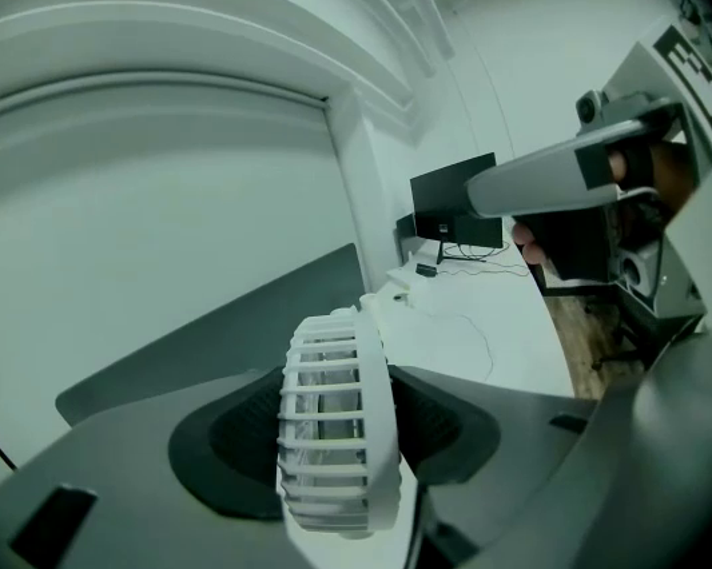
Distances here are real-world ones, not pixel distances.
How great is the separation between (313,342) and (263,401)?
3.8 centimetres

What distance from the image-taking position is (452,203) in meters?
0.850

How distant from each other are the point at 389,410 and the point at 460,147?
199.3cm

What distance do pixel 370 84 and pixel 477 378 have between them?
5.195 ft

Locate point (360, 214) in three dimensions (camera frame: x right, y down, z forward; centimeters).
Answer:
(2.6, -38.5, 107.0)

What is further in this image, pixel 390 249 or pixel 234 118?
pixel 390 249

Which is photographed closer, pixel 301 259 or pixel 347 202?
pixel 301 259

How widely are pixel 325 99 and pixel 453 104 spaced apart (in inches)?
46.68

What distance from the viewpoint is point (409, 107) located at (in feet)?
4.632

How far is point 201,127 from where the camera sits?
16.70 inches

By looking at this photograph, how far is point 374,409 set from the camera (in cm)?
6.9

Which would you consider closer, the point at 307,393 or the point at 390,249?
the point at 307,393

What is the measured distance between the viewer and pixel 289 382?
8.4cm

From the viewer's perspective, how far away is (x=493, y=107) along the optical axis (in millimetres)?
1136

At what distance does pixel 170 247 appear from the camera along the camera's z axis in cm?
40.8

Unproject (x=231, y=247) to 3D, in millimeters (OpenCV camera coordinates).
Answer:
(-391, -113, 559)

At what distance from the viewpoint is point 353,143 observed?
91.4 centimetres
